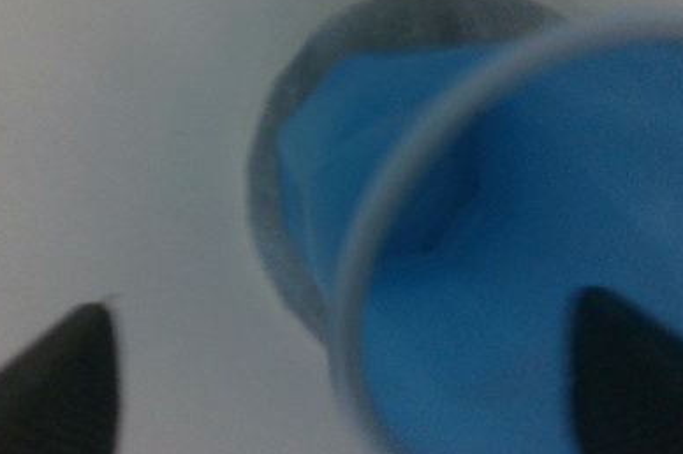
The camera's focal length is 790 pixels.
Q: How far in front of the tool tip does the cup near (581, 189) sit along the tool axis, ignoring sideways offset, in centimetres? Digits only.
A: 7.3
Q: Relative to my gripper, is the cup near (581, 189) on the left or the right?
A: right
